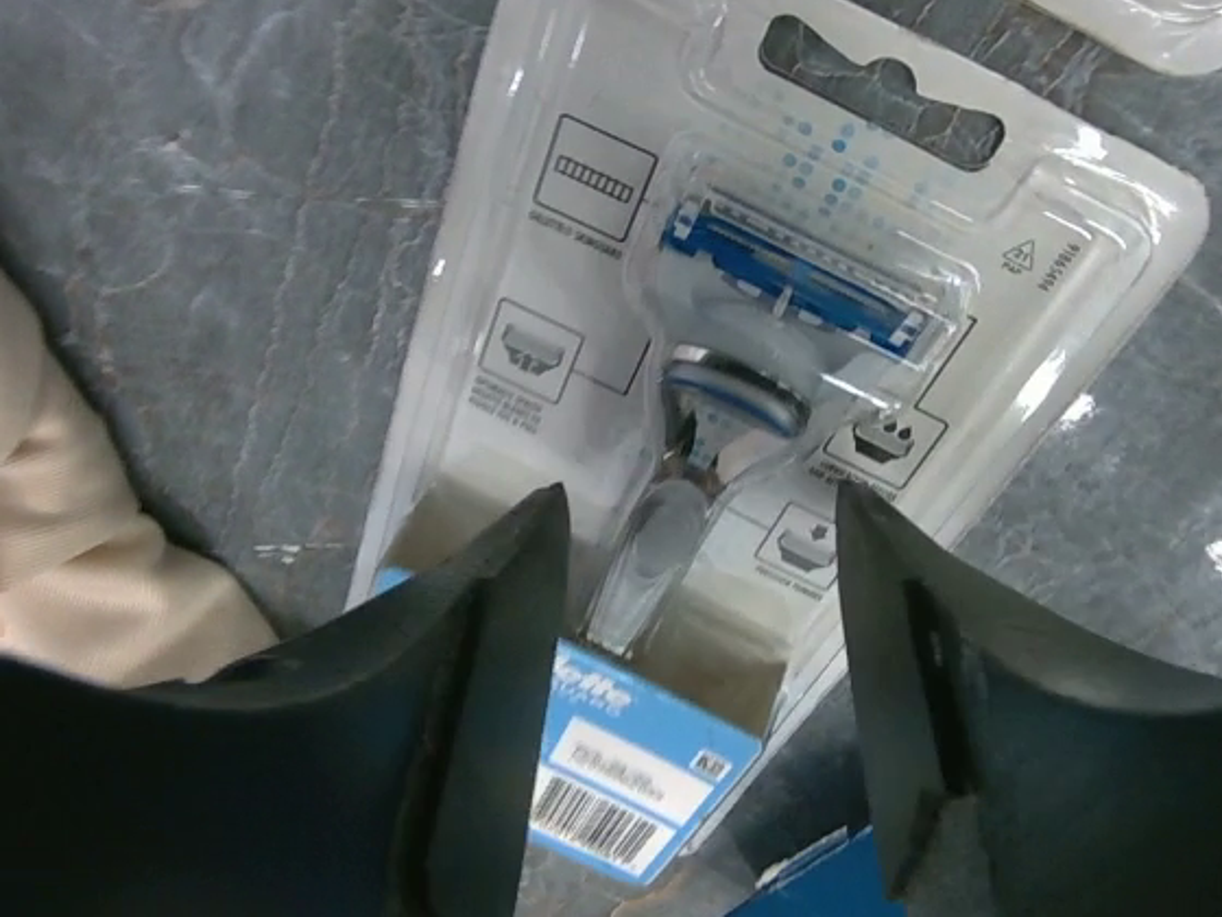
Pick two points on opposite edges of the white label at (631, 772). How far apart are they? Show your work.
Actual span ≈ 3.2 cm
Opposite edges: (562, 738), (699, 806)
Apparent span = √((699 − 562)² + (806 − 738)²) = 153 px
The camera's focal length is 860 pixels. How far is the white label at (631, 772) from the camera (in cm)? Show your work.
Depth = focal length × actual span ÷ apparent span = 860 × 3.2 ÷ 153 = 18.0 cm
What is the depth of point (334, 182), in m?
0.14
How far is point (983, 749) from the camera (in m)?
0.07
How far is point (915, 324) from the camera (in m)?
0.13
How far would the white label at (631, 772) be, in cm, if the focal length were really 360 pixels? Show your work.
Depth = focal length × actual span ÷ apparent span = 360 × 3.2 ÷ 153 = 7.5 cm
